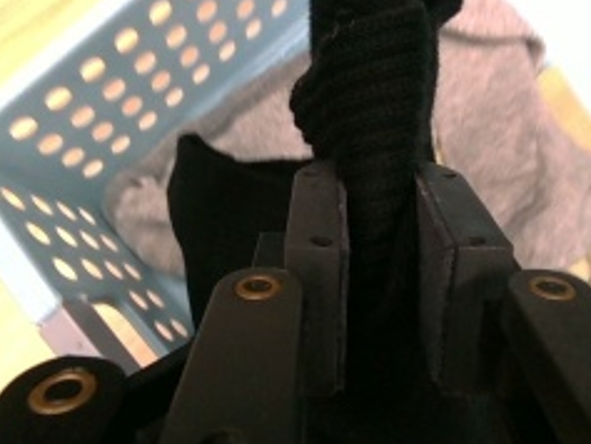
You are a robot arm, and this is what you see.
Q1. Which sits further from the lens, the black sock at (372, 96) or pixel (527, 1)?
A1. pixel (527, 1)

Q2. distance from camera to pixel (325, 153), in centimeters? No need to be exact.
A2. 12

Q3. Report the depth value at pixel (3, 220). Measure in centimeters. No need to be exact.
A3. 17

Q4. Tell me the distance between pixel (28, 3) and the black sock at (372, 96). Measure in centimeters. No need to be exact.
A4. 24

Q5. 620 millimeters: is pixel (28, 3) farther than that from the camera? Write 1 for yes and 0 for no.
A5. 0

